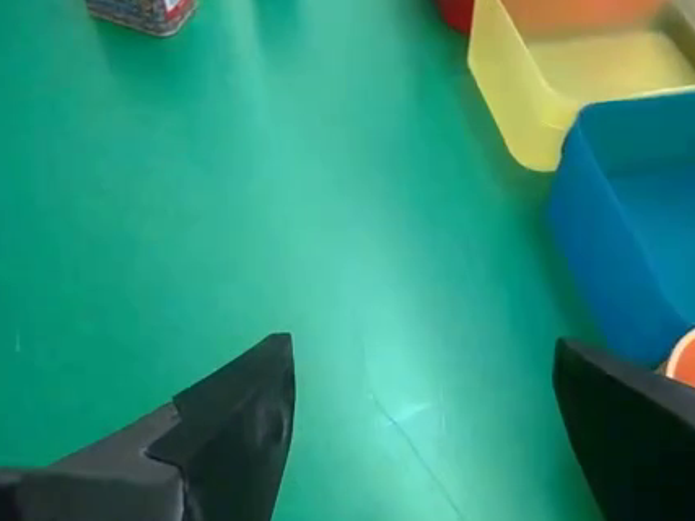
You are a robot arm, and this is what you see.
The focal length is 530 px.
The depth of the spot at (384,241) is 29.1 centimetres.
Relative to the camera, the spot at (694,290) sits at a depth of 28.2 centimetres.
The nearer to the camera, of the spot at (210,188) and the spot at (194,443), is the spot at (194,443).
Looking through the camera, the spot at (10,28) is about 35.6 centimetres away.
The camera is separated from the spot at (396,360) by 25.8 centimetres.
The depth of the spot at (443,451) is 23.8 centimetres.
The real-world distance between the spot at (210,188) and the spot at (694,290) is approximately 27.9 centimetres.
